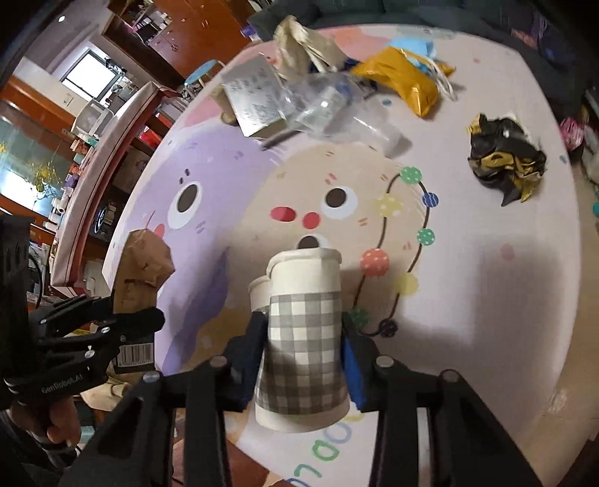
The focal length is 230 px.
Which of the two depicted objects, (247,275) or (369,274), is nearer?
(369,274)

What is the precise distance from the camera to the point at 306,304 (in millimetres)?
101

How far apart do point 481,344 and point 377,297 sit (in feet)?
0.260

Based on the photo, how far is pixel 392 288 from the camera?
0.137 metres

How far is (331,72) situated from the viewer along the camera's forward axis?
16.9 cm

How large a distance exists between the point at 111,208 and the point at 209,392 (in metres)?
1.612

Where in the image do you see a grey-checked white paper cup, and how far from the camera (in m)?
[303,337], 0.096 m

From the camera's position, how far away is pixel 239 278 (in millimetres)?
186

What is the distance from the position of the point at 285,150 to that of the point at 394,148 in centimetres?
10.4

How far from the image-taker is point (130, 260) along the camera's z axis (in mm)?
117

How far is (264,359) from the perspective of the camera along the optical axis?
10.2cm

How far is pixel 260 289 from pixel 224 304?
7.0cm

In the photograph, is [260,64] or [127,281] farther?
[260,64]

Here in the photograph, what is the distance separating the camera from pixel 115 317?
112mm

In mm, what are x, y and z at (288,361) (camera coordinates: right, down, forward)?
(-6, 46, 94)

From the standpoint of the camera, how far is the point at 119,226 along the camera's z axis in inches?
13.54

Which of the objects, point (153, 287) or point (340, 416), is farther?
point (153, 287)

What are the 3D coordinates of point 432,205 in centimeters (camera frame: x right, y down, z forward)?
(9.3, -3.7, 13.9)
